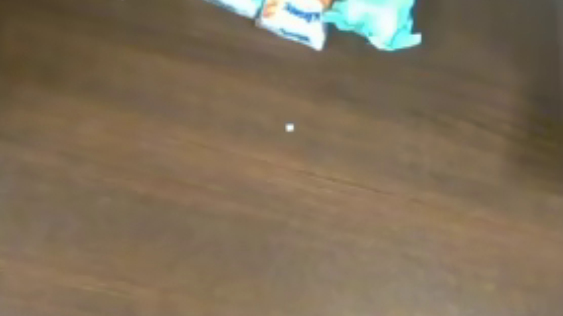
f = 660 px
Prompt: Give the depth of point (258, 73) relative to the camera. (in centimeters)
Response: ~47.7 cm

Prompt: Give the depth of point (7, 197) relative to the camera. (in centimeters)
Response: ~42.1 cm

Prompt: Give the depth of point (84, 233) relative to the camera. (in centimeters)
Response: ~42.7 cm

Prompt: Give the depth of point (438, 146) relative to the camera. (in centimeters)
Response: ~49.7 cm

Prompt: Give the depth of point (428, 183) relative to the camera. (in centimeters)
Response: ~48.8 cm

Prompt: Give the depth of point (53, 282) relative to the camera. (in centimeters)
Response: ~41.6 cm

